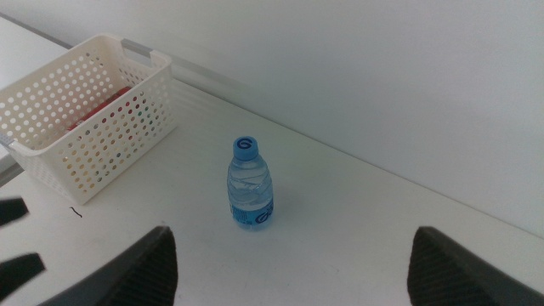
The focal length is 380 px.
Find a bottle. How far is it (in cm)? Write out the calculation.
Location: (248, 178)
Edges: (227, 185), (271, 181)
Size in pixels = sqrt((271 - 227)^2 + (185 - 181)^2) = 44 px
True size ≈ 6.1 cm
Depth = focal length * true size / size in pixels = 380 * 6.1 / 44 = 52.7 cm
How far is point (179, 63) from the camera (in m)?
0.823
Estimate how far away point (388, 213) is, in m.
0.611
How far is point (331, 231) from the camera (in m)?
0.588
